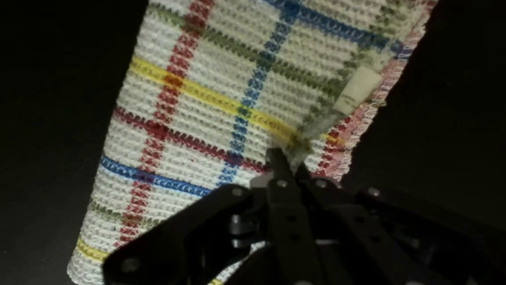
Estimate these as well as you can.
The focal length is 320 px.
(1) Hey, how would you shift the cloth at <251, 51> so it ends up where the white tag at <364, 81> is? Use the camera's left/right, up/down and forward/back. (Unit: cm) Positive means right and down and forward.
Solution: [6.3, 1.4, 1.0]
(2) Does the white tag at <364, 81> measure over 2.7 centimeters across? Answer yes or no.
Solution: no
